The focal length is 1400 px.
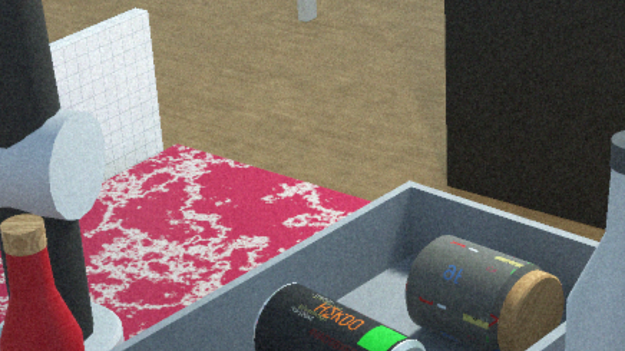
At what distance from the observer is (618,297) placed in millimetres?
865

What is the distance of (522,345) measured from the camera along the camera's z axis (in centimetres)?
114.4

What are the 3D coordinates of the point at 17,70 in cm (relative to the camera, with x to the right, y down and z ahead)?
(-22.4, -8.0, 105.0)

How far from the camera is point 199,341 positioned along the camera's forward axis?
115.0cm

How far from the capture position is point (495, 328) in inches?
44.76

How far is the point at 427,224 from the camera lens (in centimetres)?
132.1

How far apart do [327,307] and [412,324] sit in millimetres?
211

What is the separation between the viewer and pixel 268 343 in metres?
1.05

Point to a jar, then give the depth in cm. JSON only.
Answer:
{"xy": [482, 297], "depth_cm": 114.0}

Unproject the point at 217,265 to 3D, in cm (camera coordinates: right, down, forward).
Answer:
(-9.3, 8.8, 135.4)

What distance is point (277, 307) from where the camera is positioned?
3.442ft

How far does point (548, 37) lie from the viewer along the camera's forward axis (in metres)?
2.76
